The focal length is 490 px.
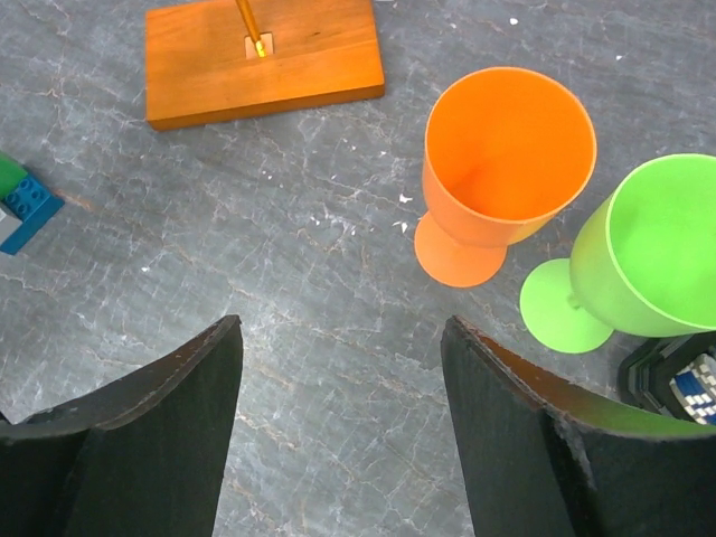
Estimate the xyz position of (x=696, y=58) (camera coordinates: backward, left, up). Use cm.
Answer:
(-42.8, -29.6, 18.4)

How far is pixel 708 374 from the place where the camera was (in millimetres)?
301

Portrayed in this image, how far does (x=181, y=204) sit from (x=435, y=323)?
0.24 m

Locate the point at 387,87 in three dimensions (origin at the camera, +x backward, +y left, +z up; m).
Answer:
(-0.436, -0.026, 0.163)

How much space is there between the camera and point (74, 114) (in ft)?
1.47

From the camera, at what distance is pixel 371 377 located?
0.37 m

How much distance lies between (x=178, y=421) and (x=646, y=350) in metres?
0.34

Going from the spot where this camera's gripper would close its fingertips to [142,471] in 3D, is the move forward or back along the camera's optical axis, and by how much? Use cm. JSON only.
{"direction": "back", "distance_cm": 7.5}

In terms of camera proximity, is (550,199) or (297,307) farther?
(297,307)

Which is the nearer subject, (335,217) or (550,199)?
(550,199)

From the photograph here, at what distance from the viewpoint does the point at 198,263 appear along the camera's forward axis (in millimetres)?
404

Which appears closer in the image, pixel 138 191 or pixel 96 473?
pixel 96 473

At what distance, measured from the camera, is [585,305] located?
0.27 metres

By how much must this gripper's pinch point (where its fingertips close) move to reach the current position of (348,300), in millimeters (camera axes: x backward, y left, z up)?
(-240, 3, -8)

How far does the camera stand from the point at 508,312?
38.0 centimetres

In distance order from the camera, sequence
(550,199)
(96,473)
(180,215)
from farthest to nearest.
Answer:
(180,215) > (550,199) > (96,473)

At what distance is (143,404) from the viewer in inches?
3.15

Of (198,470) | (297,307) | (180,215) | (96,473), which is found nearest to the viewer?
(96,473)

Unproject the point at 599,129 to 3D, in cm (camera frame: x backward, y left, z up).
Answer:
(-41.5, -20.5, 11.9)

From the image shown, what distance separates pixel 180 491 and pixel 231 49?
424 millimetres

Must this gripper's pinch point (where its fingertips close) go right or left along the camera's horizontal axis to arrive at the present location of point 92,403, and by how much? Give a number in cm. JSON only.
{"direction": "left", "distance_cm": 4.0}

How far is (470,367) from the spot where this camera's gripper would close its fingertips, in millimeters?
48

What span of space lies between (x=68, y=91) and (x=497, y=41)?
0.41 meters

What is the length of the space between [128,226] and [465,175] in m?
0.29

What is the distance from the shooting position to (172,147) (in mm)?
433

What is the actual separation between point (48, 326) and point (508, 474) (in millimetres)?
422

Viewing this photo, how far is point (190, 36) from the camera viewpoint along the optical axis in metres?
0.44
